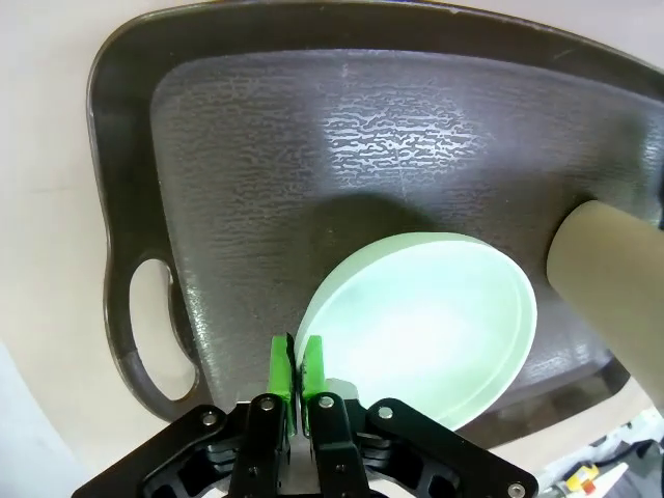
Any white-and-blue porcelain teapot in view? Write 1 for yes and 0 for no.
0
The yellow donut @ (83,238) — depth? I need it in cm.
Not visible.
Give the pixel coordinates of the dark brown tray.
(312,136)
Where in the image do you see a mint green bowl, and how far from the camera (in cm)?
(425,327), 18.2 centimetres
